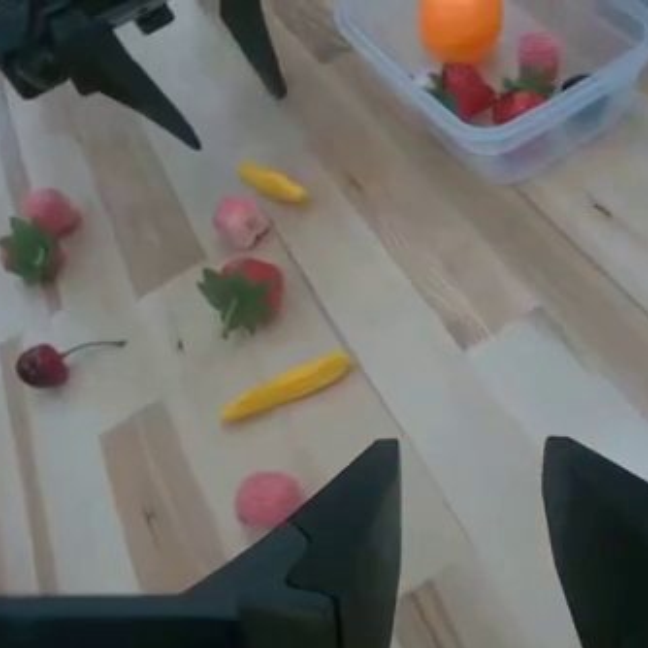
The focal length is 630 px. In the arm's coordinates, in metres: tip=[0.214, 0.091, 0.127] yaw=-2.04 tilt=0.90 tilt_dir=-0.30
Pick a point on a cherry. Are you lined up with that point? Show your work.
Cherry: pixel (43, 363)
Going straight down, the gripper lands at: (525, 597)
Gap right in the picture ~ -0.242 m
Gap up in the picture ~ 0.121 m
Picture right, in the arm's axes = (cos(yaw), sin(yaw)) = (cos(-2.04), sin(-2.04)) = (-0.452, -0.892)
Picture up, in the arm's axes = (-sin(yaw), cos(yaw)) = (0.892, -0.452)
Move = gap right * picture right + gap up * picture up = -0.242 * (-0.452, -0.892) + 0.121 * (0.892, -0.452) = (0.217, 0.161) m
Target = tip + move = (0.214, 0.091) + (0.217, 0.161) = (0.431, 0.252) m
Distance to move = sqrt(0.217**2 + 0.161**2) = 0.270 m
Lined up (within 0.02 m)? 0.270 >= 0.02, so no
